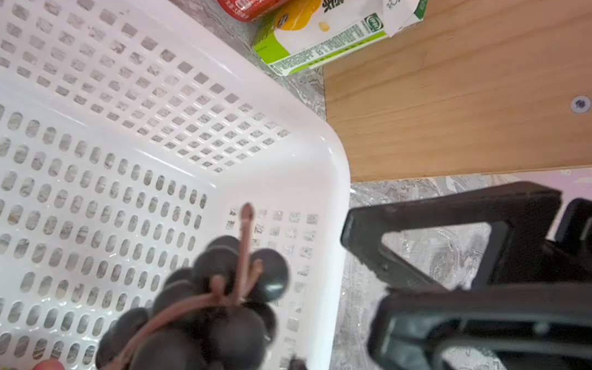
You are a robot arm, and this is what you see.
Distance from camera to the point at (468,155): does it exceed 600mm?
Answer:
no
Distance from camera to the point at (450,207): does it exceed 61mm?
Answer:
yes
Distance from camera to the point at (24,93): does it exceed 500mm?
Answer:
no
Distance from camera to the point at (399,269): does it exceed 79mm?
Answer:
yes
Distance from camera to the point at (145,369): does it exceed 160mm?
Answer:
no
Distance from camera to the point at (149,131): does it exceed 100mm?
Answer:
yes
